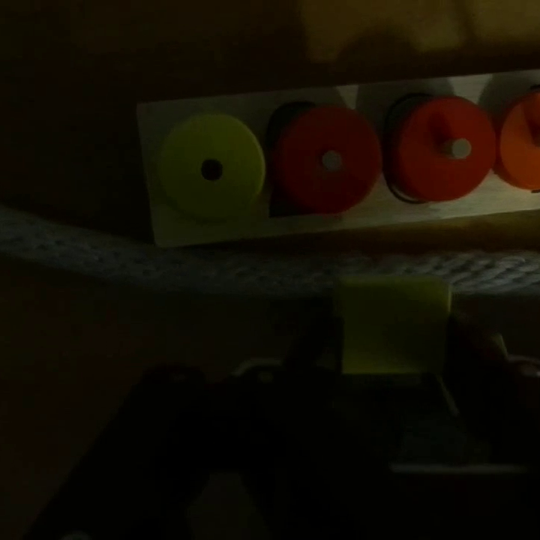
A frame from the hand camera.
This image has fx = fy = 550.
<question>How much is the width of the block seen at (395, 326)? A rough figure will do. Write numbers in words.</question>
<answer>three centimetres</answer>
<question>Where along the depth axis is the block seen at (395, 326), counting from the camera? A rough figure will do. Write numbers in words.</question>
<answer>sixteen centimetres</answer>
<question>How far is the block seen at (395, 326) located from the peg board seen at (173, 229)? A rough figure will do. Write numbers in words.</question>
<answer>nine centimetres</answer>
